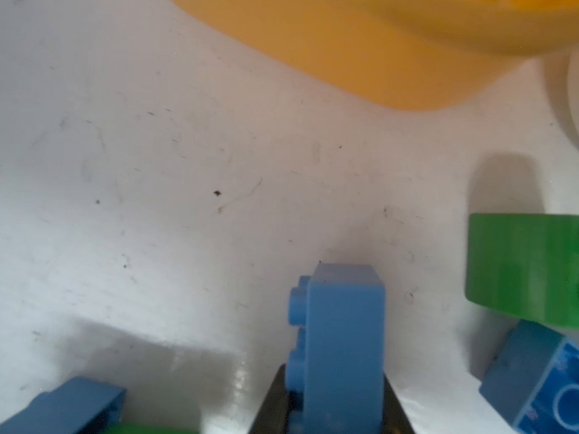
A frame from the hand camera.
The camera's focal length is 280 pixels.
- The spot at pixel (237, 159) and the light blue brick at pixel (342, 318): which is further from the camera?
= spot at pixel (237, 159)
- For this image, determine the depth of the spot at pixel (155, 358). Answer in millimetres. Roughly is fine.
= 115
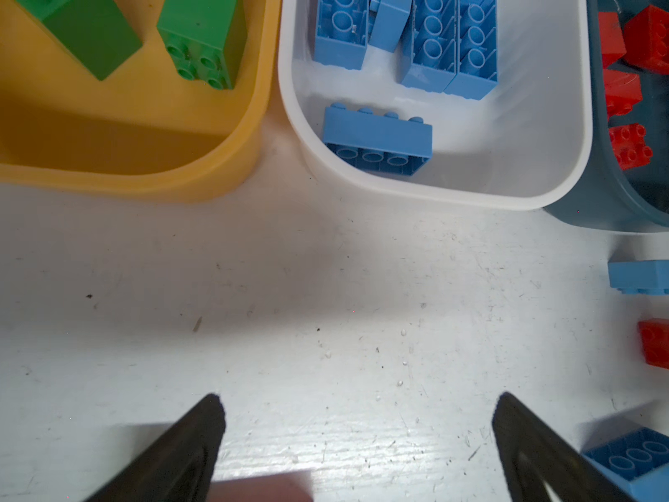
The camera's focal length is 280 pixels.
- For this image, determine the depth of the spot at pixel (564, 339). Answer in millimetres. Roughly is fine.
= 198
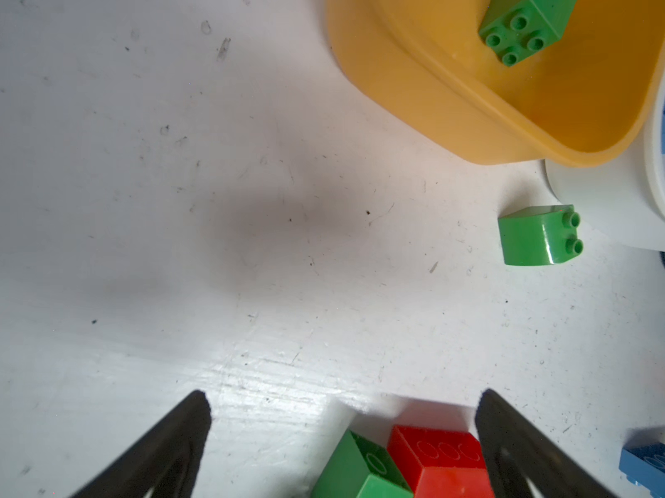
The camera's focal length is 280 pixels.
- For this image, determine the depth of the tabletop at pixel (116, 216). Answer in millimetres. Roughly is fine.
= 125
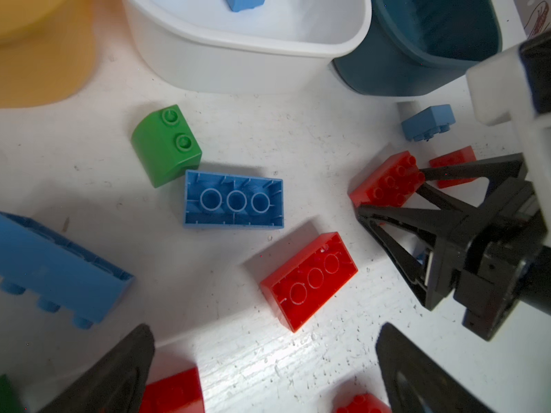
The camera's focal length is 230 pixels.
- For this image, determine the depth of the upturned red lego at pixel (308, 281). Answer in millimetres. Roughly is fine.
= 159
